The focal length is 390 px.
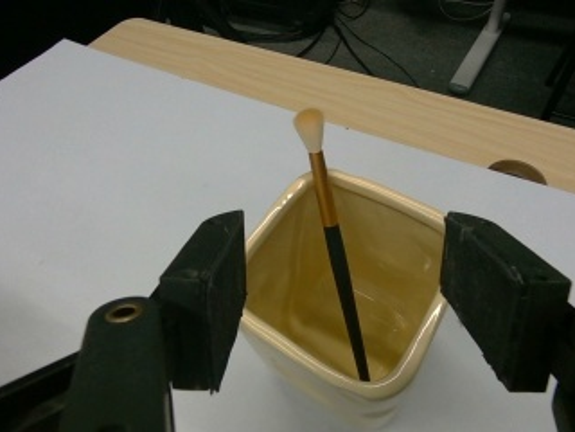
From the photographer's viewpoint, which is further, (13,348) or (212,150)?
(212,150)

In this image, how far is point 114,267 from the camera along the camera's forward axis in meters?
0.302

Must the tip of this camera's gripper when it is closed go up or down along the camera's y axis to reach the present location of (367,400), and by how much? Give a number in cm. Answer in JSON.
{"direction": "down", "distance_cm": 5.3}

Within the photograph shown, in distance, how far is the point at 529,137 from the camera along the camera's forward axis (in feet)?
1.125

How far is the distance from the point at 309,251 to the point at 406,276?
0.055 m

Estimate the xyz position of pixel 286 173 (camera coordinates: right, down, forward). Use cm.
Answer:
(0.0, -3.6, 33.2)

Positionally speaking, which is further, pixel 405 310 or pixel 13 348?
pixel 13 348

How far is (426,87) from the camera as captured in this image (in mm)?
1338

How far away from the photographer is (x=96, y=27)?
1191 millimetres

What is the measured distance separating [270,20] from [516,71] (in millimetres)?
1009

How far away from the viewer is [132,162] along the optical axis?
367 millimetres

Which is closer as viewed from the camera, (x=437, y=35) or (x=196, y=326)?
(x=196, y=326)

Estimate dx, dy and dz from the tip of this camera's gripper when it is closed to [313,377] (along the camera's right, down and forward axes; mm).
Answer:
(-7, 50, 24)

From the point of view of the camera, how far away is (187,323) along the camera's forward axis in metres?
0.069

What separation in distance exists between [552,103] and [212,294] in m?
1.161

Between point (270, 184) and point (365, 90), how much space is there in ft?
0.559

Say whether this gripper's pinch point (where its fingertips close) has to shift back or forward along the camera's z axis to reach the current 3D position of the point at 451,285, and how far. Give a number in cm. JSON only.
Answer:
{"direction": "back", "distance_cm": 2.0}

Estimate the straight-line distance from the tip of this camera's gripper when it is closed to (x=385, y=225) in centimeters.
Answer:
7.8

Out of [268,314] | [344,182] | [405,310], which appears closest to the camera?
[344,182]

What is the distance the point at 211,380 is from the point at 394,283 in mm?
172

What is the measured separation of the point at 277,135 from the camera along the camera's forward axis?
36.1cm

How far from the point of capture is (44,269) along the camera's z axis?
1.020 ft

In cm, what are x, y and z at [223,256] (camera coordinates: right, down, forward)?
(-1.2, 0.8, 7.8)

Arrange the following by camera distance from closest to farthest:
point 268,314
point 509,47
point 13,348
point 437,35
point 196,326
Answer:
point 196,326 < point 268,314 < point 13,348 < point 509,47 < point 437,35

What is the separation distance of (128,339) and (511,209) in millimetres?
286

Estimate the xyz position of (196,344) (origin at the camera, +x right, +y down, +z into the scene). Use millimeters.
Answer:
(-16, 23, 70)

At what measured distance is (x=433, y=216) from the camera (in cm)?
15.7
